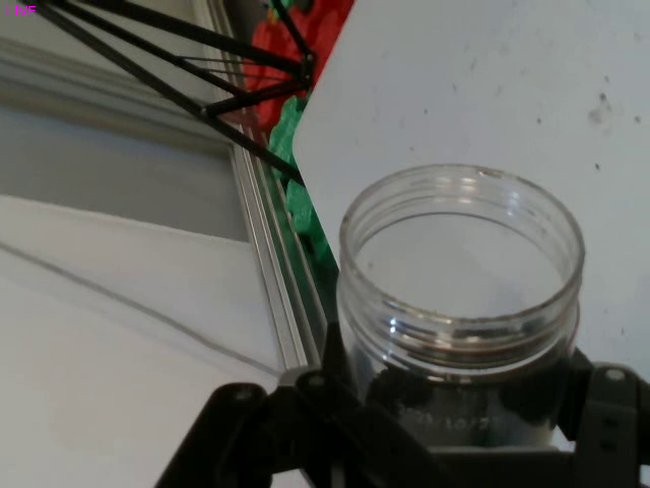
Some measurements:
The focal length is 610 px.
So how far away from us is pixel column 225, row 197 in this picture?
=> 1.042 m
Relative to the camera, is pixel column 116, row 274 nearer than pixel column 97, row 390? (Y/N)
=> N
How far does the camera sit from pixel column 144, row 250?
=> 0.858 m
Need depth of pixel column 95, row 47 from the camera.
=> 0.756 m
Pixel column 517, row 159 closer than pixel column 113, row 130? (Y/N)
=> Y
